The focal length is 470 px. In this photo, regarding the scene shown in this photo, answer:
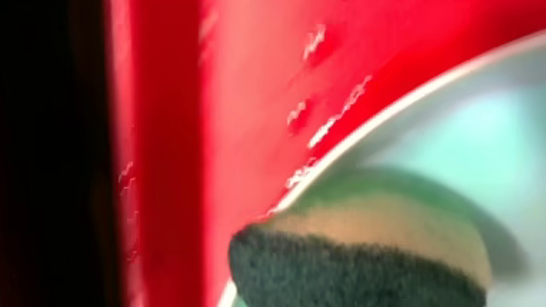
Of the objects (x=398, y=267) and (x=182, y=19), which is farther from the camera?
(x=182, y=19)

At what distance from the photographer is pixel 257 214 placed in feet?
0.37

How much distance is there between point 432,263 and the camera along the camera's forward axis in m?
0.09

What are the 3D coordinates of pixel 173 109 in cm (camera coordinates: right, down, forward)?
(-2.2, -1.0, 11.2)

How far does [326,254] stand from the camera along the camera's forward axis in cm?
8.1

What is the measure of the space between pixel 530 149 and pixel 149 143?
0.284ft

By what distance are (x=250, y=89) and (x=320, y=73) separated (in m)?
0.02

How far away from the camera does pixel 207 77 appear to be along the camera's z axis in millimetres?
109

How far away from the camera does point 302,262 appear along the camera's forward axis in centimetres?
8.2

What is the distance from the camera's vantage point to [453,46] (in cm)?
9.6

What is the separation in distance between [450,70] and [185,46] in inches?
2.30

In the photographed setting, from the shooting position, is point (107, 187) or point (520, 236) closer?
point (520, 236)

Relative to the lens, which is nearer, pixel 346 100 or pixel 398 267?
pixel 398 267

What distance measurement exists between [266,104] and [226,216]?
1.15 inches

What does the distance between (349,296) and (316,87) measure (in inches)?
1.84

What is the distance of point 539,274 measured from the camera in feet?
0.33

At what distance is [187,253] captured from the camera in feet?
0.39

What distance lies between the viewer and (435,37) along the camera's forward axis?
9.7cm

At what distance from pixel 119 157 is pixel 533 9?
0.10m

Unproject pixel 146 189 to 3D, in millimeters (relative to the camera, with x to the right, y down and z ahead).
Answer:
(-30, 9, 117)

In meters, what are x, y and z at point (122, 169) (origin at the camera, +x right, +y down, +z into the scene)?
(-0.036, 0.004, 0.118)
